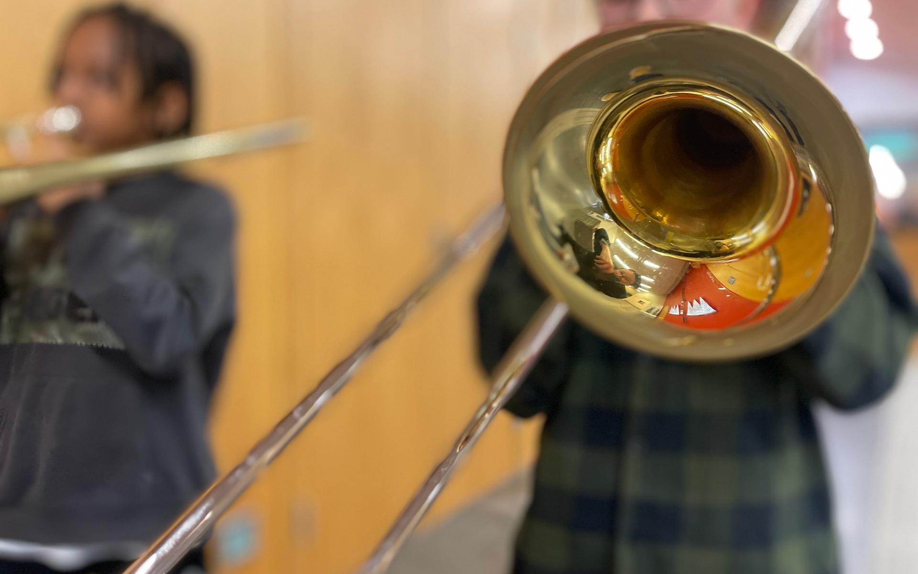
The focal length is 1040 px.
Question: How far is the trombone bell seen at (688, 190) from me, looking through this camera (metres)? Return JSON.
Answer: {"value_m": 0.603}

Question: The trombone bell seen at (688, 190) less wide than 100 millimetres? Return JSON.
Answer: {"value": false}

